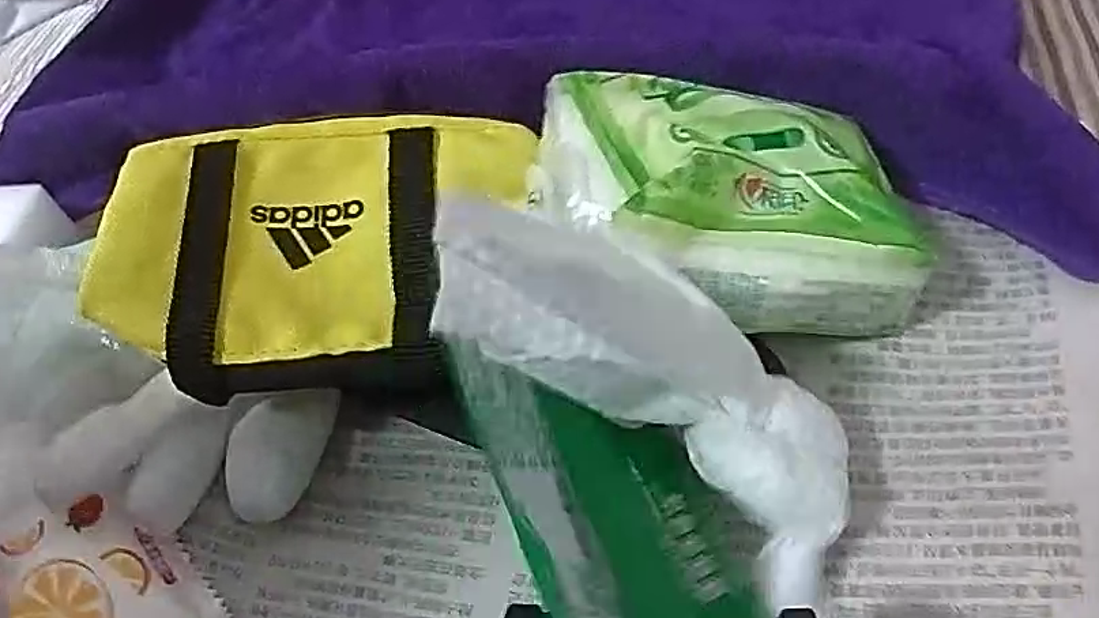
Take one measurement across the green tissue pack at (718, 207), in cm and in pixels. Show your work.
Actual size: about 8.1 cm
Edge pixels: (540, 170), (938, 253)
Size in the image = sqrt((938 - 540)^2 + (253 - 170)^2) = 407 px
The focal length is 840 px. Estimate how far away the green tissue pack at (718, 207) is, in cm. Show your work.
Depth = focal length * actual size / size in the image = 840 * 8.1 / 407 = 16.7 cm
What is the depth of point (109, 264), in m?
0.144
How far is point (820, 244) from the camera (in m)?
0.155
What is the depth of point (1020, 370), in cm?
16.5
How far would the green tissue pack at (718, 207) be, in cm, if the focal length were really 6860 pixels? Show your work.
Depth = focal length * actual size / size in the image = 6860 * 8.1 / 407 = 136.5 cm
